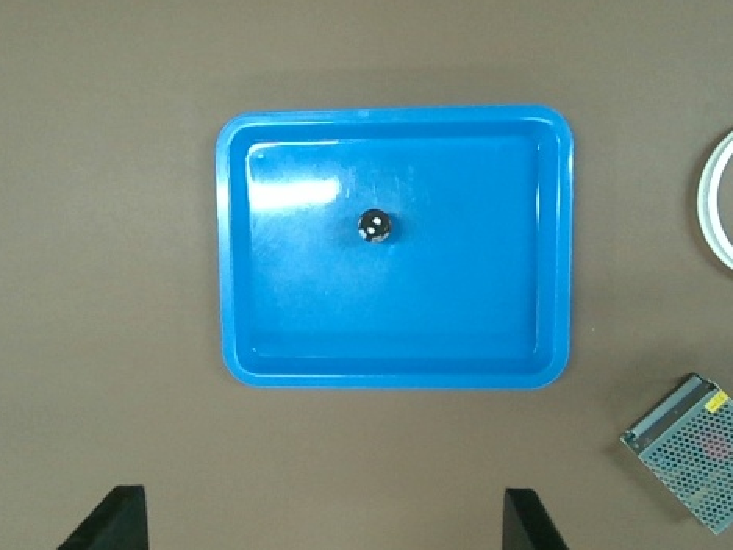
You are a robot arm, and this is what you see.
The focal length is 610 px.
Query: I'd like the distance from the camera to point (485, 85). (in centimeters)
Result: 58.3
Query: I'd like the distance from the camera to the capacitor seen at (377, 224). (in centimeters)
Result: 55.3
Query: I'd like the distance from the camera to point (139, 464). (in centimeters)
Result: 63.2
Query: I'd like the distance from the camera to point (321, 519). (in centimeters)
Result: 62.5
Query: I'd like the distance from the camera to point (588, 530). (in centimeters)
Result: 61.0
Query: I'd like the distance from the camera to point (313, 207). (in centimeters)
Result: 60.1
